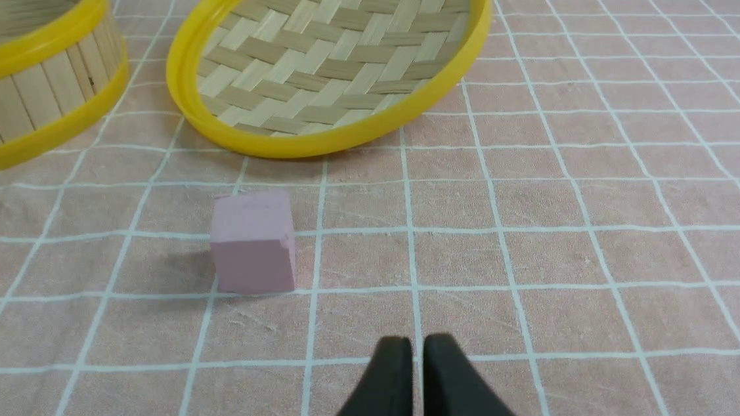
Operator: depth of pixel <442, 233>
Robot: About 12.2 inches.
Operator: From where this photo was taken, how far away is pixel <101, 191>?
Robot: About 13.4 inches.
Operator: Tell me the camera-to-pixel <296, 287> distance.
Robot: About 11.2 inches.
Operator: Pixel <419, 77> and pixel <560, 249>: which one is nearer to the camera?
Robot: Pixel <560, 249>.
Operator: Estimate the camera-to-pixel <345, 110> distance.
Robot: About 14.5 inches.
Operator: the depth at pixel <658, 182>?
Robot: About 13.3 inches.
